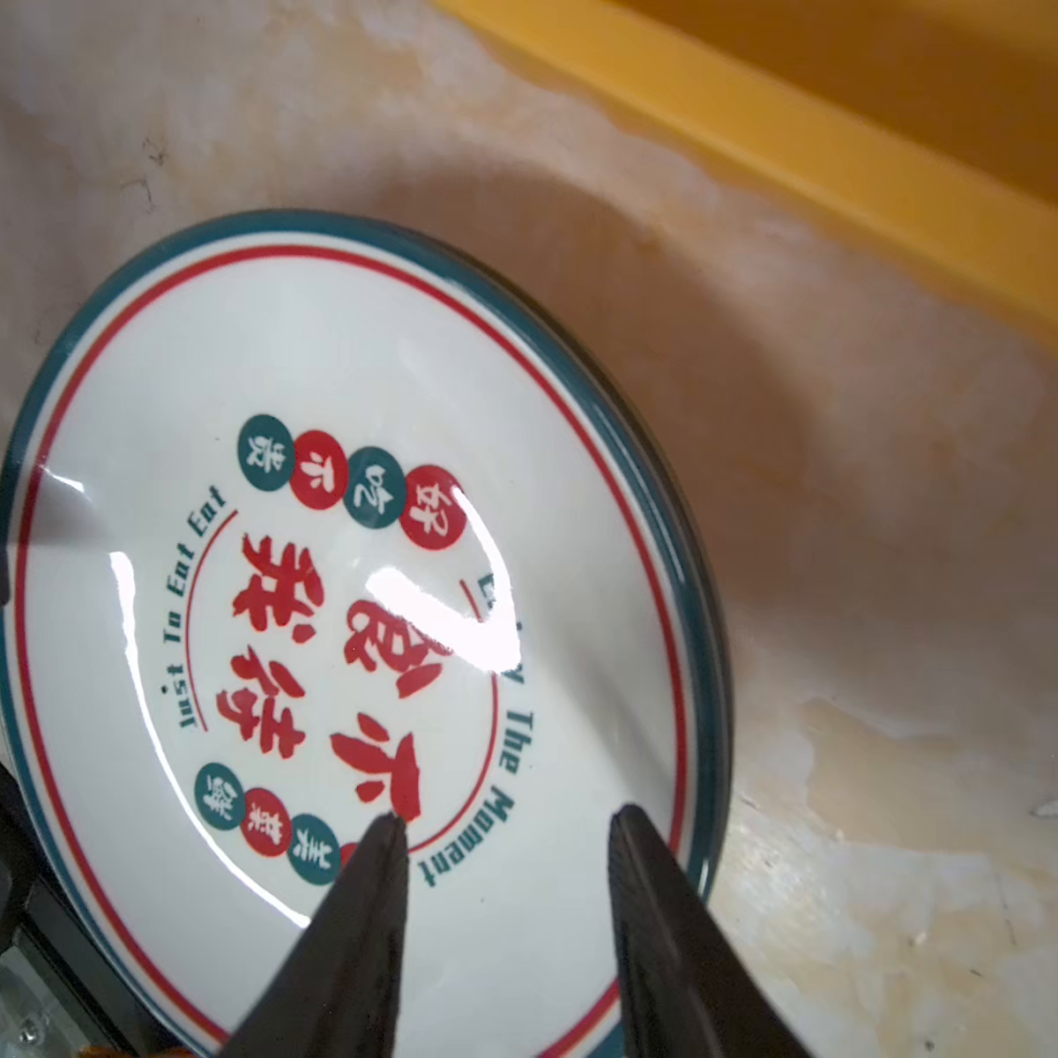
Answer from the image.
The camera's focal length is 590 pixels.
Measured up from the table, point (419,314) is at 40mm.
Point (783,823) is 0mm above the table.
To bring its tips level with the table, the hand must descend 65mm.
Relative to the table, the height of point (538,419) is 40mm.
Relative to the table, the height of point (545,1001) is 35mm.
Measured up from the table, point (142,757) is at 33mm.
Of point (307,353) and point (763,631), point (307,353) is higher.
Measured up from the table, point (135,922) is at 42mm.
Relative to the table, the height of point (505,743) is 27mm.
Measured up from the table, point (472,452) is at 33mm.
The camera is 147mm above the table.
